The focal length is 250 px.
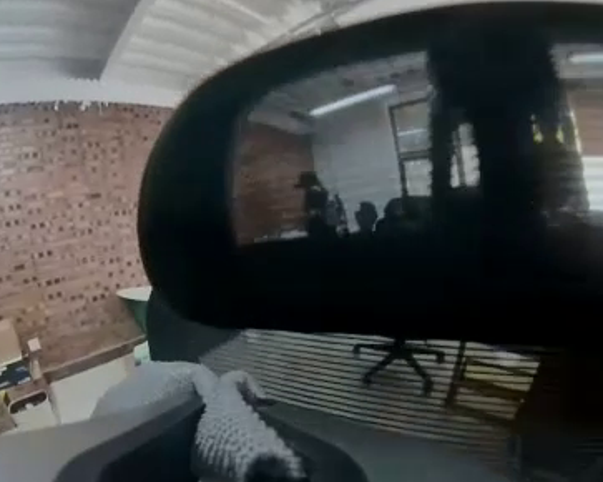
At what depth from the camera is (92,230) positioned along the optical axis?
5.166 feet

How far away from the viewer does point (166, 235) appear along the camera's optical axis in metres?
0.10

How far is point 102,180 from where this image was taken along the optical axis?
165.7 cm

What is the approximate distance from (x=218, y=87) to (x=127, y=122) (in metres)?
2.53

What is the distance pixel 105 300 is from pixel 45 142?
144.6 centimetres

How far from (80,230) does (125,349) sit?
115.9 cm

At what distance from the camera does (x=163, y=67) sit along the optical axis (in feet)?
6.81

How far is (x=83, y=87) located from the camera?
1491 mm

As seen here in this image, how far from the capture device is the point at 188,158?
0.10m

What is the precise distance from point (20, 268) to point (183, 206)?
2194mm

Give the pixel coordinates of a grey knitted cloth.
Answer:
(225, 427)

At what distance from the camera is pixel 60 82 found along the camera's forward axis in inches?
51.76

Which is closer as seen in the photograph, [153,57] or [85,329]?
[85,329]

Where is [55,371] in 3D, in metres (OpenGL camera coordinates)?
(-1.891, -1.041, -1.181)

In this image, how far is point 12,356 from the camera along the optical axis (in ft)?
2.53

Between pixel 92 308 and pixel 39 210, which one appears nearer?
pixel 39 210

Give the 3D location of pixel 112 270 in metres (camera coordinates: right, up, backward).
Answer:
(-1.580, -0.220, -1.699)
